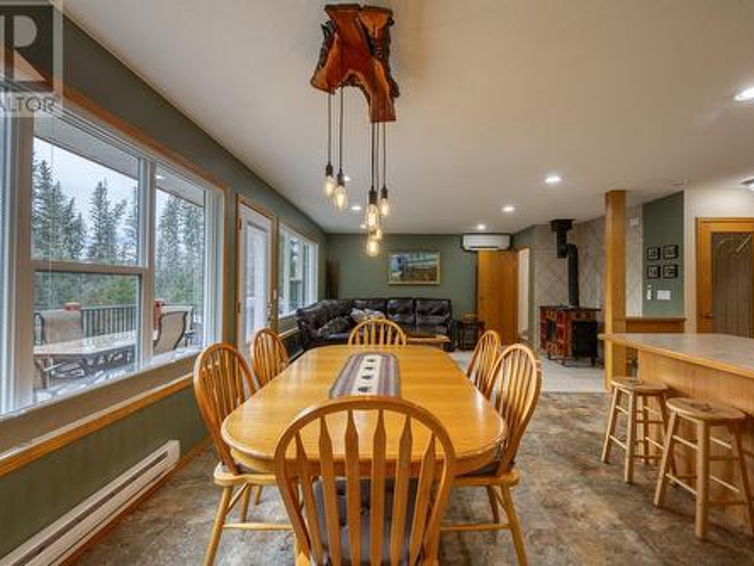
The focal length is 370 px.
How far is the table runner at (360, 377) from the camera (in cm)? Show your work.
Edge pixels: (329, 392), (400, 390)
Real size ≈ 38.5 cm
Apparent size = √((400 - 329)² + (392 - 390)²) = 71 px
Distance from the camera = focal length × real size / apparent size = 370 × 38.5 / 71 = 200.6 cm
